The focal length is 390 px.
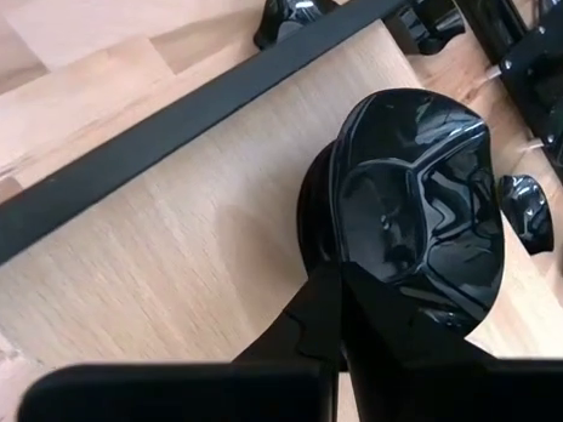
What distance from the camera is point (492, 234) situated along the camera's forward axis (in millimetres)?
138

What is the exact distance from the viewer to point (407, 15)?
0.39 metres

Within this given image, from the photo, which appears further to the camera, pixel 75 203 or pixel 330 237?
pixel 330 237

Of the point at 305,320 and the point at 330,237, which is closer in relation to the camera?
the point at 305,320

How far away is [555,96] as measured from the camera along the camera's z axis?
0.45m

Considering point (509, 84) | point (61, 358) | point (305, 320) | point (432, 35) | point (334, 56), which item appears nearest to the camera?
point (305, 320)

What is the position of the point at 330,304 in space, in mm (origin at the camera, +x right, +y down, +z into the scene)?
(10, 18, 76)

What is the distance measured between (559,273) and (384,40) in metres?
0.44

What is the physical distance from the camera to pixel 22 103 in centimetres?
24.9

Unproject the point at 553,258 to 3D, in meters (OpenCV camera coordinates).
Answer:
(0.340, 0.060, 0.467)

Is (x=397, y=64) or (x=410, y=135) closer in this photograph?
(x=410, y=135)

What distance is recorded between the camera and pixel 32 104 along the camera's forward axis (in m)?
0.25

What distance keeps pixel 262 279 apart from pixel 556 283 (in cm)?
47.3

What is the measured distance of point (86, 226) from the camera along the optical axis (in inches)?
4.97

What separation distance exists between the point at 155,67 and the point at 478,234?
0.819 ft

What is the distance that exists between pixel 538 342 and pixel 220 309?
0.599 ft

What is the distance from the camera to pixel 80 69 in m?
0.27

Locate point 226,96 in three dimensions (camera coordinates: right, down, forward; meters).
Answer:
(-0.016, -0.034, 0.115)

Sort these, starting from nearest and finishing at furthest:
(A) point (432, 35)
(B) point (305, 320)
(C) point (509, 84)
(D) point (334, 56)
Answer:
(B) point (305, 320), (D) point (334, 56), (A) point (432, 35), (C) point (509, 84)

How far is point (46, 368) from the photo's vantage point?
4.57 inches

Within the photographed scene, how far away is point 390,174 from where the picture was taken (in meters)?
0.13

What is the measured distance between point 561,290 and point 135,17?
542mm
